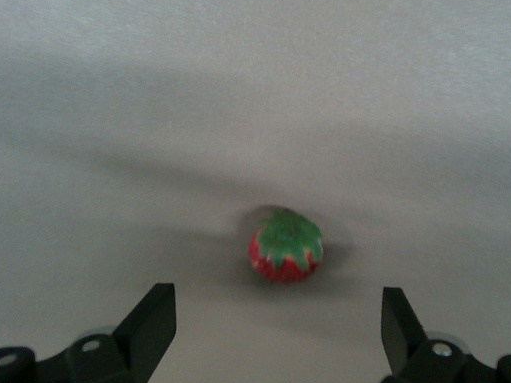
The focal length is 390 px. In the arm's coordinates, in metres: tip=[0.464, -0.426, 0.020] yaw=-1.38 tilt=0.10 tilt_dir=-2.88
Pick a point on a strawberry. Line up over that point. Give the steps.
Strawberry: at (285, 246)
Going straight down, the gripper lands at: (281, 284)
Gap right in the picture ≈ 0.003 m
Gap up in the picture ≈ 0.026 m
Picture right, in the arm's axes = (cos(yaw), sin(yaw)) = (cos(-1.38), sin(-1.38)) = (0.190, -0.982)
Picture up, in the arm's axes = (-sin(yaw), cos(yaw)) = (0.982, 0.190)
Move = gap right · picture right + gap up · picture up = 0.003 · (0.190, -0.982) + 0.026 · (0.982, 0.190) = (0.026, 0.002) m
New position = tip + move = (0.464, -0.426) + (0.026, 0.002) = (0.490, -0.424) m
Distance to move = √(0.026² + 0.002²) = 0.026 m
Lined up to begin with (within 0.02 m)? 0.026 ≥ 0.02, so no
